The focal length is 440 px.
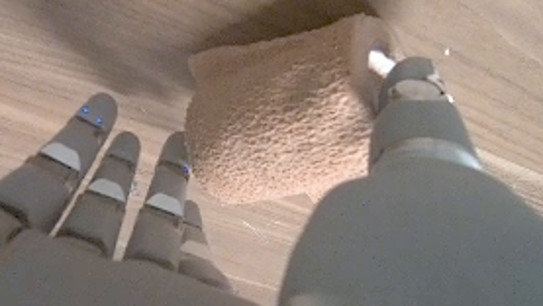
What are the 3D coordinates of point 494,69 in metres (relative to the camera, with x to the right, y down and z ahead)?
(0.082, -0.029, 0.180)

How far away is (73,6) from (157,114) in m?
0.07

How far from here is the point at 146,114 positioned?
8.77 inches

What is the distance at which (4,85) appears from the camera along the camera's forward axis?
0.695 feet

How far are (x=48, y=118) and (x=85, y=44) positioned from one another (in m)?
0.07

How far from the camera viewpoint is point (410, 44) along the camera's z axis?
0.17 meters

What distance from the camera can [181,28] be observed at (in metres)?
0.17

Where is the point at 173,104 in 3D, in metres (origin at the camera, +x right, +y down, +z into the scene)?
(-0.050, -0.022, 0.214)

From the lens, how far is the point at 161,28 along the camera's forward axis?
0.568 ft

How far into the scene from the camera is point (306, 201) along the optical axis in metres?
0.28

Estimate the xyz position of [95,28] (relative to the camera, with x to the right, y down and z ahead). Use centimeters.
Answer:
(-7.5, -4.9, 17.5)

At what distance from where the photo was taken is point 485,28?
165 millimetres

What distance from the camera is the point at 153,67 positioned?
0.19 metres

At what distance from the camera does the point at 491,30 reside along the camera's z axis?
16.5 cm
